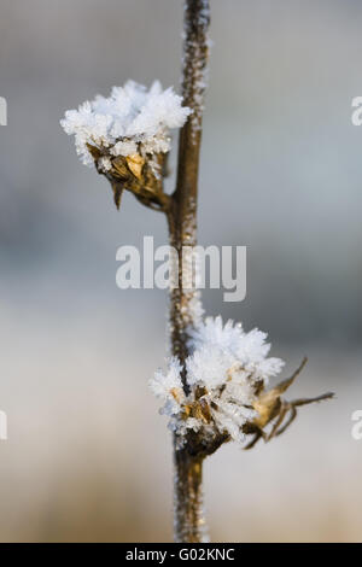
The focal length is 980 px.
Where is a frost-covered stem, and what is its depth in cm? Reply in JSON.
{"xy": [188, 498], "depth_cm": 12.1}
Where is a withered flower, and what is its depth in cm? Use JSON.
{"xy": [129, 138], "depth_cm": 10.8}
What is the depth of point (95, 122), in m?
0.106
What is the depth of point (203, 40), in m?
0.116
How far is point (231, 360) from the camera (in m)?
0.109
